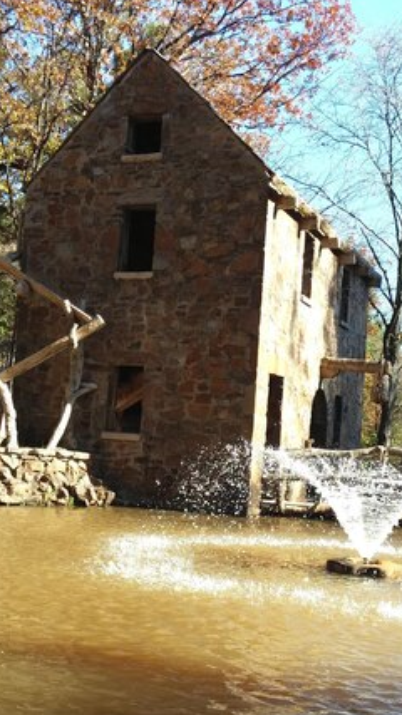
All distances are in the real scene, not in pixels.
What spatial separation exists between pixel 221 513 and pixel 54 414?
12.9 feet

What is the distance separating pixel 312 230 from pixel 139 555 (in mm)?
10735

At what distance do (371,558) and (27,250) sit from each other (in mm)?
10957

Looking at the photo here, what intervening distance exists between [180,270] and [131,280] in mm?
1058

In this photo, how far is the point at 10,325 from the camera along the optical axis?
89.1 ft

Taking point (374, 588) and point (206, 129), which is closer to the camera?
point (374, 588)

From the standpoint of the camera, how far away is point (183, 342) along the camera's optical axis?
1579 cm

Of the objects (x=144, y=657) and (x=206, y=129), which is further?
(x=206, y=129)

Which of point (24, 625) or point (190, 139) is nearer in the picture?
point (24, 625)

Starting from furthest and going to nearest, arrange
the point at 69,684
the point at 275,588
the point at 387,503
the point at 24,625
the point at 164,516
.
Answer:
the point at 387,503 → the point at 164,516 → the point at 275,588 → the point at 24,625 → the point at 69,684

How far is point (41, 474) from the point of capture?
46.7 feet

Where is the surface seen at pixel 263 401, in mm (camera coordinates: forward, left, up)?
(15390, -1125, -782)

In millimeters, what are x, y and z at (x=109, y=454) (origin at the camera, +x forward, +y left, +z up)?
(16246, 1728, -1841)

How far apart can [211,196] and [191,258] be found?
1.17 m

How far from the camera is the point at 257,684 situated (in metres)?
4.37

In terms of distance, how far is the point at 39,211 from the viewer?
17.6 meters

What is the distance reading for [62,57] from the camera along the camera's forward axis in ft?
73.0

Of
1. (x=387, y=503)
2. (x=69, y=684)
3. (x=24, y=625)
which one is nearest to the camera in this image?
(x=69, y=684)

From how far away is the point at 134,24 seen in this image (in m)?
22.4

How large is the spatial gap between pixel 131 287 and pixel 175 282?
931 millimetres

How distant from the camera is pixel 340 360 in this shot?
1879 cm

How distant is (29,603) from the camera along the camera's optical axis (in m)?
5.95

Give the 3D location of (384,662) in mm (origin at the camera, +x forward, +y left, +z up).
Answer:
(4984, -1080, -1794)
